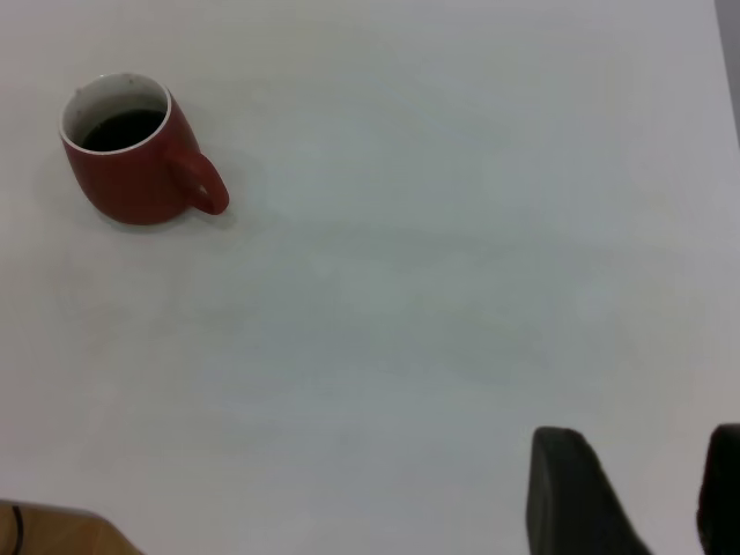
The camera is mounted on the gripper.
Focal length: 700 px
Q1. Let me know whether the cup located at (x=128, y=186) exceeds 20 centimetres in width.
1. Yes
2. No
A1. 2

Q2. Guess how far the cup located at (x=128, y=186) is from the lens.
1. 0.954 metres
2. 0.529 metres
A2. 2

